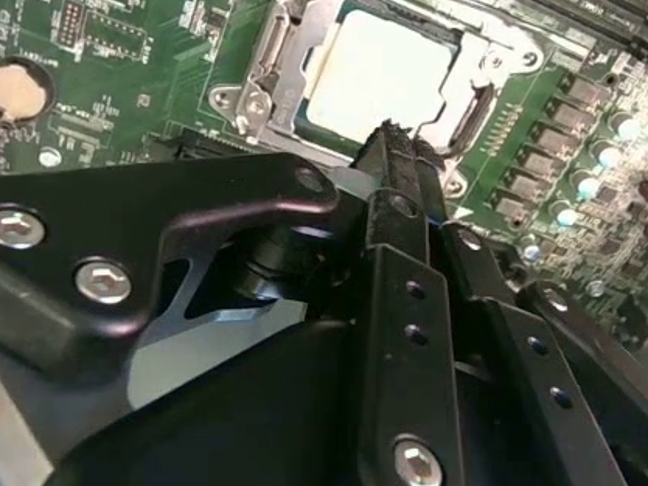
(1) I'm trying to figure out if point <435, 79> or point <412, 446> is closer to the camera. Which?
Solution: point <412, 446>
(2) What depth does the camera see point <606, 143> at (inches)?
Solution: 8.7
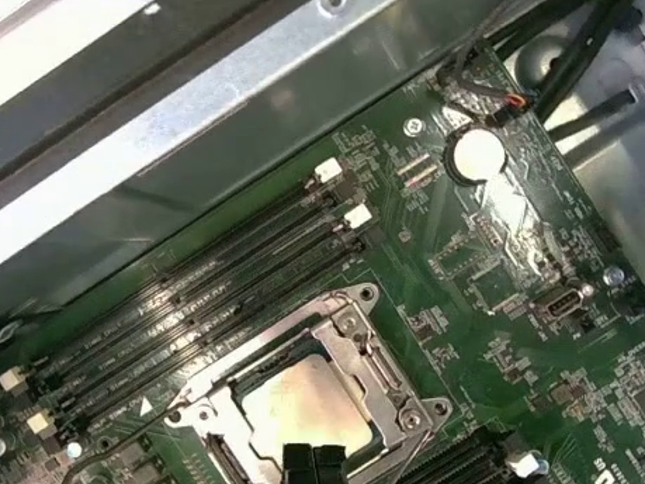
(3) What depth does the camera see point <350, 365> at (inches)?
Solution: 8.7
